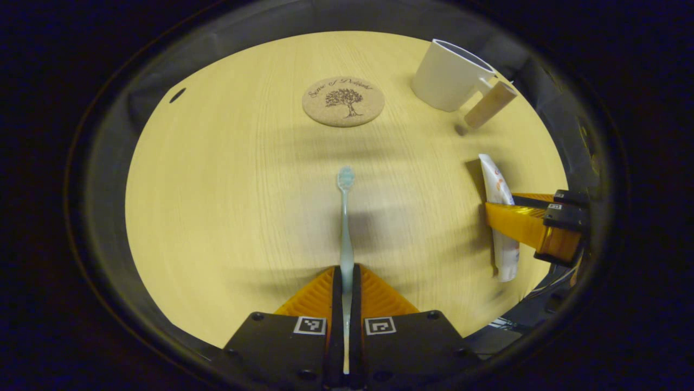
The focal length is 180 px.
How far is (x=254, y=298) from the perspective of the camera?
13.0cm

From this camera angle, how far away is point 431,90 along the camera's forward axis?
144 millimetres

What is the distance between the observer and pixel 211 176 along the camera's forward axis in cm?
14.2

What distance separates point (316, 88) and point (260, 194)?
142 millimetres

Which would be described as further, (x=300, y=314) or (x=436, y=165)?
(x=436, y=165)

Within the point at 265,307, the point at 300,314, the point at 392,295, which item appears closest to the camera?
the point at 300,314

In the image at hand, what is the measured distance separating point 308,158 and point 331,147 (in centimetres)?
2.4

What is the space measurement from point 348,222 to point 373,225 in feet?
0.070

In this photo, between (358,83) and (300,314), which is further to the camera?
(358,83)

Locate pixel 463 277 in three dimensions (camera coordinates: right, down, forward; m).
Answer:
(0.130, 0.098, 0.143)

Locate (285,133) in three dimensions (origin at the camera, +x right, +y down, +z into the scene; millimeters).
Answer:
(-60, -74, 151)

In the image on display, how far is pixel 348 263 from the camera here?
0.133 metres

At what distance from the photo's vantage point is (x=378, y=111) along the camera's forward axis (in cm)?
15.5

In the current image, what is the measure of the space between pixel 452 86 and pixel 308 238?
0.230 m

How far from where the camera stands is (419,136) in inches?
6.24

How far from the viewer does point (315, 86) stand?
0.154 meters

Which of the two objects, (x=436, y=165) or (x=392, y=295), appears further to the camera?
(x=436, y=165)

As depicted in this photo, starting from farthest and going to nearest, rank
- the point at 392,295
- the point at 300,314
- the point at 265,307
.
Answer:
the point at 265,307
the point at 392,295
the point at 300,314

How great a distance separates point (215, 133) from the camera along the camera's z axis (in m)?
0.148

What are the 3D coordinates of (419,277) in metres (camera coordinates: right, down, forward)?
(0.070, 0.084, 0.141)

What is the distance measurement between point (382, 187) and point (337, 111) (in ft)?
0.318

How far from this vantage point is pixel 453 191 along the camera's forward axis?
0.502 feet

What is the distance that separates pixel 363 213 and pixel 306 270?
0.248ft
